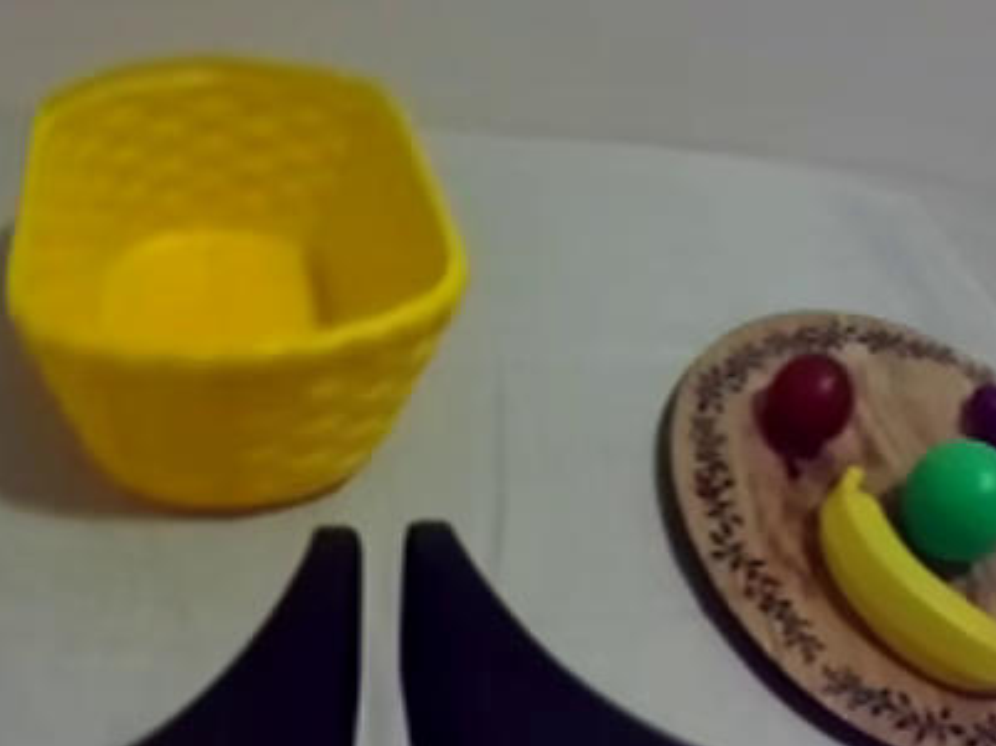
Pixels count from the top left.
**Question:** Does the basket at pixel (231,412) have a width larger than 0.08 m?
**Answer:** Yes.

**Question:** distance the basket at pixel (231,412) and the pear at pixel (960,499)
**Answer:** About 0.36 m.

**Question:** Report the depth value at the basket at pixel (231,412).
**Answer:** About 0.37 m.

